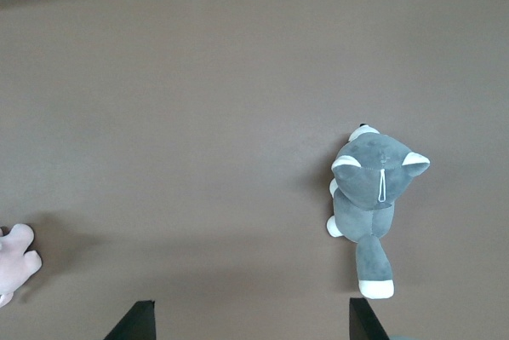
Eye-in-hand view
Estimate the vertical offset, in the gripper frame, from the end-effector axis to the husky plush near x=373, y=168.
up by 0.047 m
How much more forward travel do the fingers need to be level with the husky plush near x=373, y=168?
0.307 m
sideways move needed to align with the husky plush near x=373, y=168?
right by 0.153 m
